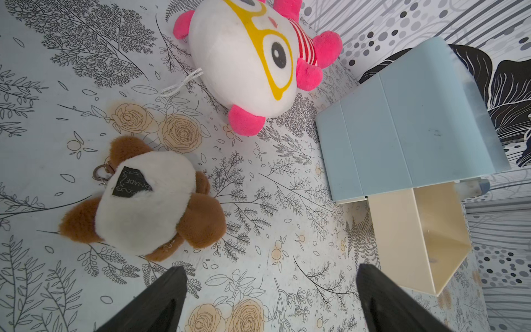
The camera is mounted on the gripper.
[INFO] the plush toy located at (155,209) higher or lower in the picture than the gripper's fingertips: higher
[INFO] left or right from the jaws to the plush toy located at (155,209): left
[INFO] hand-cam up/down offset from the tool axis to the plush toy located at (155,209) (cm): 0.6 up
